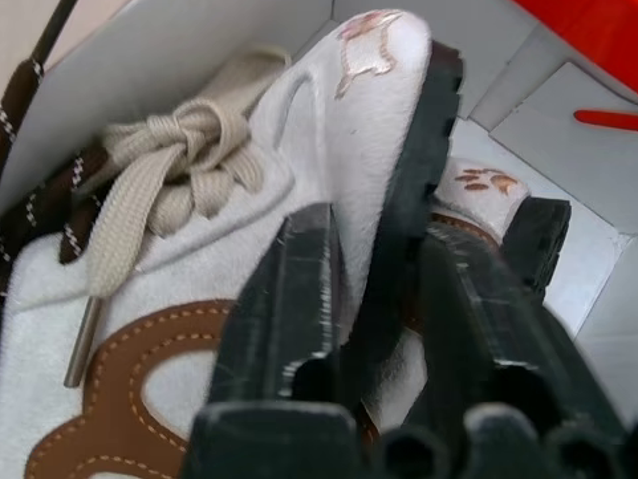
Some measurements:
Tell me the distance from the viewpoint to the white shoe at (360, 106). (Unit: cm)
10.7 cm

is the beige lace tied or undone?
The beige lace is tied.

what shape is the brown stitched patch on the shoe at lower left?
It has a rounded, curvy outline with looping lobes.

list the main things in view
White shoes, laces, a white box, black gripper fingers

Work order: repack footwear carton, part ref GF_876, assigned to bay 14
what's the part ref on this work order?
The part ref is GF_876.

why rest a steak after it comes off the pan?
Resting helps the meat hold on to its juices when you cut it.

